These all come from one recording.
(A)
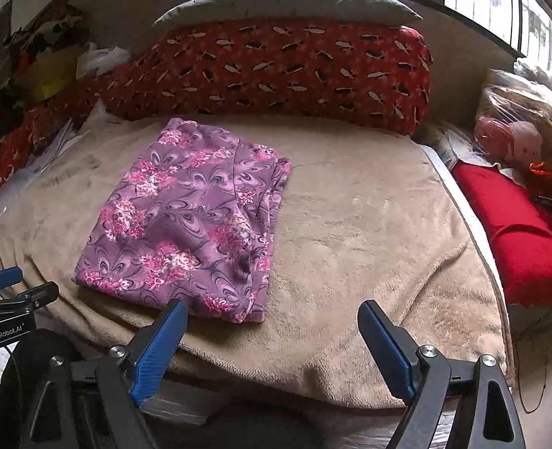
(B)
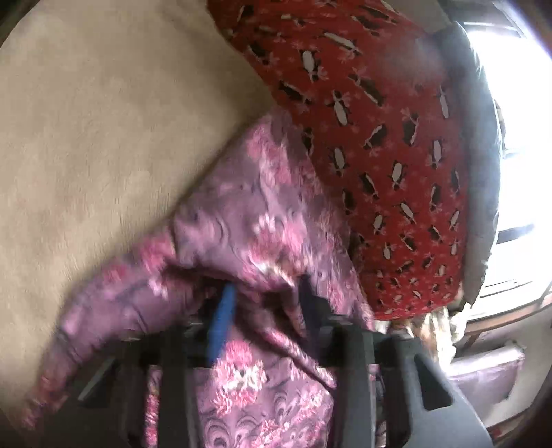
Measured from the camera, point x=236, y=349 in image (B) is 12 centimetres away.
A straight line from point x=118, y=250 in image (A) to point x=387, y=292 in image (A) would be 30 centimetres long.
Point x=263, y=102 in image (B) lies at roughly 20 centimetres from the camera.
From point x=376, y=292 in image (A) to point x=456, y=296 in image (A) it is 11 centimetres.
